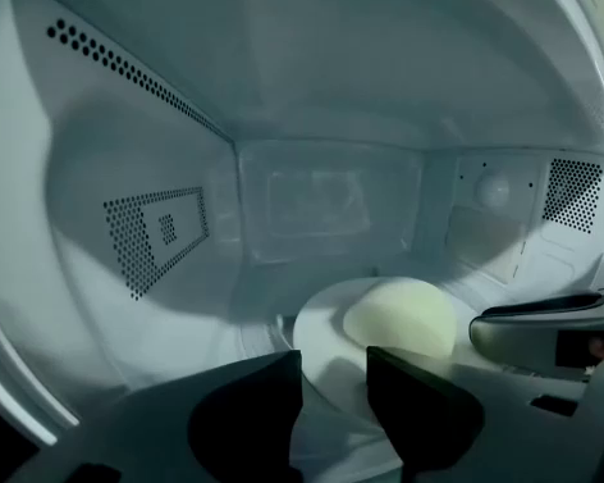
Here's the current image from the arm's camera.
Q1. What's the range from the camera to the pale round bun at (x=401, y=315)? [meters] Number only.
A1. 0.10

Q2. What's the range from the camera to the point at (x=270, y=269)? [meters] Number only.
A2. 0.26

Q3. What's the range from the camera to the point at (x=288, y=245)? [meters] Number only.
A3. 0.28

